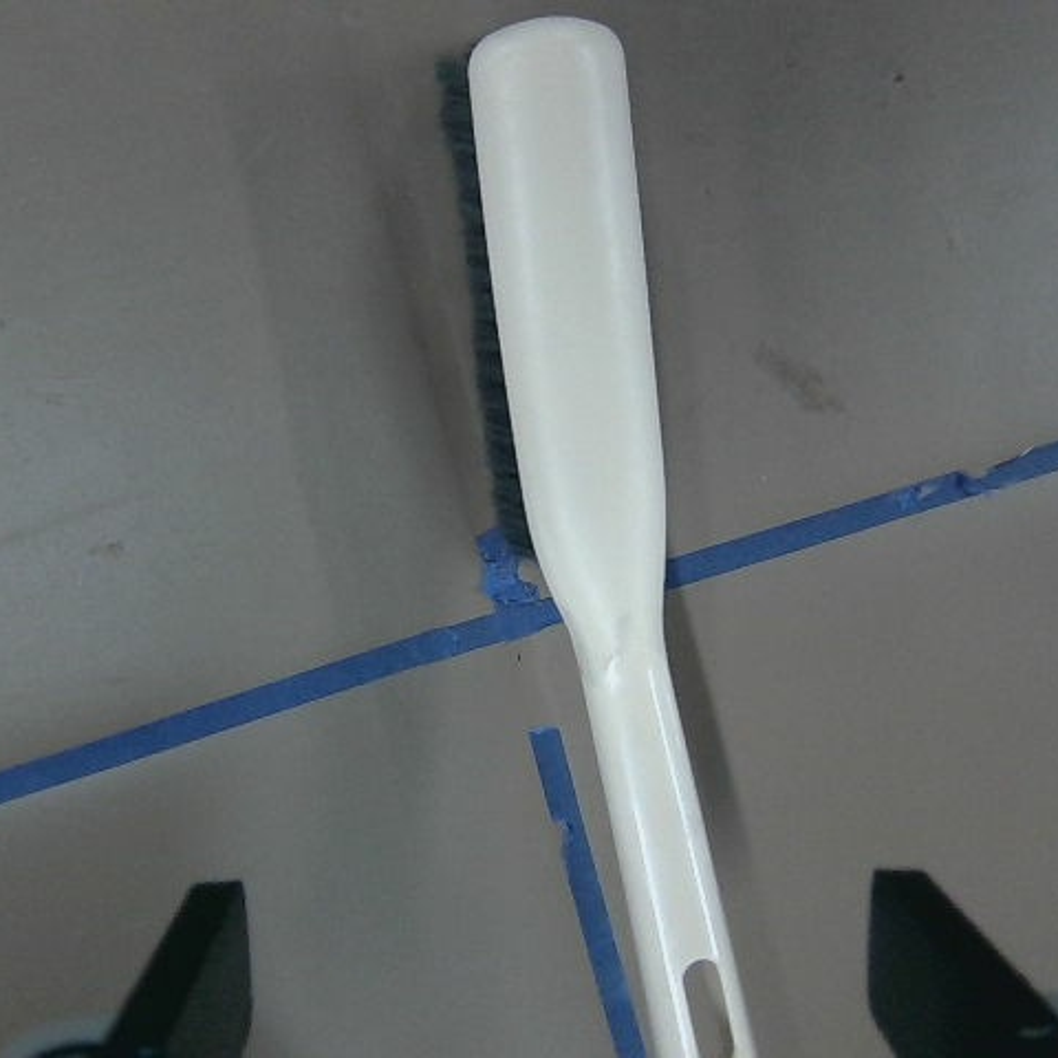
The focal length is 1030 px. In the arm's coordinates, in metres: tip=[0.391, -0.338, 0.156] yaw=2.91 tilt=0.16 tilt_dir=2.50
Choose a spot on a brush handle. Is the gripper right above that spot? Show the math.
Brush handle: pixel (549, 104)
Where the gripper would land: (434, 627)
Offset right in the image ~ 0.023 m
Offset up in the image ~ 0.139 m
Image right, in the arm's axes = (cos(yaw), sin(yaw)) = (cos(2.91), sin(2.91)) = (-0.973, 0.230)
Image up, in the arm's axes = (-sin(yaw), cos(yaw)) = (-0.230, -0.973)
Move = offset right * image right + offset up * image up = 0.023 * (-0.973, 0.230) + 0.139 * (-0.230, -0.973) = (-0.054, -0.130) m
Goal = tip + move = (0.391, -0.338) + (-0.054, -0.130) = (0.337, -0.468) m
Distance to move = sqrt((-0.054)**2 + (-0.130)**2) = 0.141 m
Lined up (within 0.02 m)? 0.141 >= 0.02, so no
